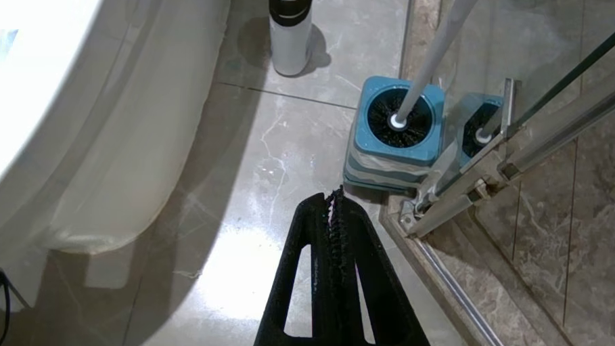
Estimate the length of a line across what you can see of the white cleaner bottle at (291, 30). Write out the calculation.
Actual size ~ 5.6 cm
Endpoints: (270, 30), (310, 30)
Size in the image = 310 - 270 = 40 px
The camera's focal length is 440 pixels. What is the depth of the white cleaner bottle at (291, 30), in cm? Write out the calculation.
Depth = focal length * actual size / size in the image = 440 * 5.6 / 40 = 61.6 cm
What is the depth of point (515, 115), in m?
0.33
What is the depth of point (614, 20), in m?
0.23
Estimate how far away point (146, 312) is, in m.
0.61
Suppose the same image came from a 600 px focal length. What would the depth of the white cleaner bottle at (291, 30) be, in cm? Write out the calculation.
Depth = focal length * actual size / size in the image = 600 * 5.6 / 40 = 84.0 cm
